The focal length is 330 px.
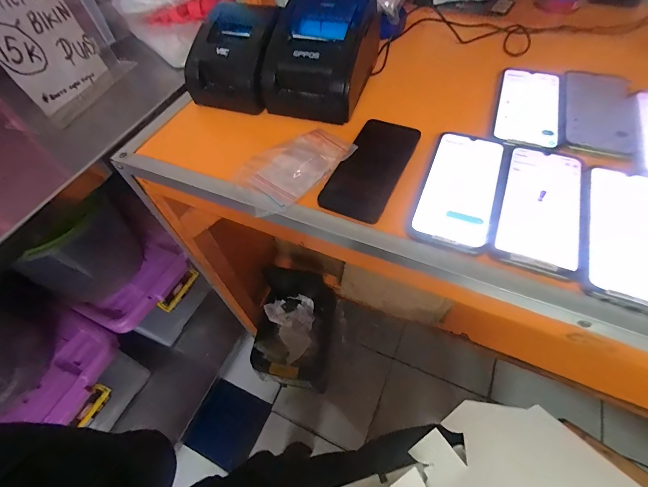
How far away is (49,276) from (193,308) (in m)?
0.395

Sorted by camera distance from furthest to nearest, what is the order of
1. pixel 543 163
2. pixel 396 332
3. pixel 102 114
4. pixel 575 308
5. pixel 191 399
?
1. pixel 396 332
2. pixel 191 399
3. pixel 102 114
4. pixel 543 163
5. pixel 575 308

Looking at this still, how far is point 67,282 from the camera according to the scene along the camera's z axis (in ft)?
3.013

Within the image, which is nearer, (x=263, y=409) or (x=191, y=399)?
(x=191, y=399)

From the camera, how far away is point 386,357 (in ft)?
3.516

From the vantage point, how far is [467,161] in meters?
0.385

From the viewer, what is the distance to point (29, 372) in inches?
28.37

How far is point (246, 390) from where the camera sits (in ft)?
3.414

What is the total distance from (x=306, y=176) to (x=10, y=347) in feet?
2.594

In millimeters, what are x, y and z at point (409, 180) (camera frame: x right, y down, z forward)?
(101, -74, 384)

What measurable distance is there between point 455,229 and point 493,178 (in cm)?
9.0

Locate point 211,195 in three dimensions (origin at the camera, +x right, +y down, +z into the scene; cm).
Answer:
(-14.5, -6.2, 42.1)

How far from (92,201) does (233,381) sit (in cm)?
68.4

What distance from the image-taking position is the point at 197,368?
105.0 cm

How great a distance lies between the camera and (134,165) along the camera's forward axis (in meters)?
0.438

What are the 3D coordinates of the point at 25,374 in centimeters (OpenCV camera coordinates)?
(-64.9, 28.5, 70.9)

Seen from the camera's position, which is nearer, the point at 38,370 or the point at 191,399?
the point at 38,370

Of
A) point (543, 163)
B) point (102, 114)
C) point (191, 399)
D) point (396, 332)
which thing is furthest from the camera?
point (396, 332)

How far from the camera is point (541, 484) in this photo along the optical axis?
0.372 meters

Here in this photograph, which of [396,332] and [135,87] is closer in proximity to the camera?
[135,87]

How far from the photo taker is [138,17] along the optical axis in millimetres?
628

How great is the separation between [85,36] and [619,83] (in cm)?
83.2

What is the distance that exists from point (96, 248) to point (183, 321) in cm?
34.0
